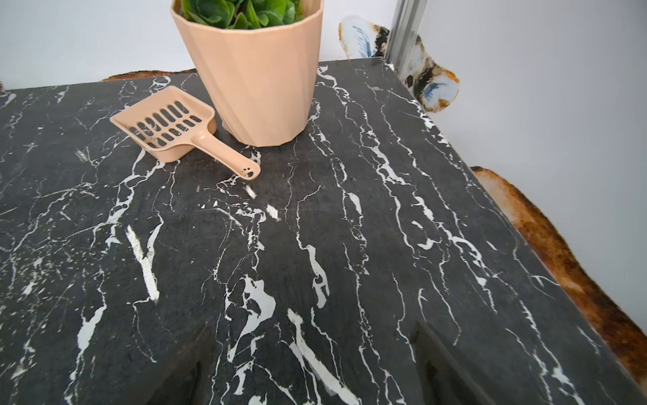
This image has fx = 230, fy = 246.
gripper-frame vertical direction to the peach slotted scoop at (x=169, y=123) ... up
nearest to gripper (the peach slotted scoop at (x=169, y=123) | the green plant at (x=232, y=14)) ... green plant
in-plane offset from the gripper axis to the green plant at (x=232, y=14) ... 66 mm to the left / 133 mm up
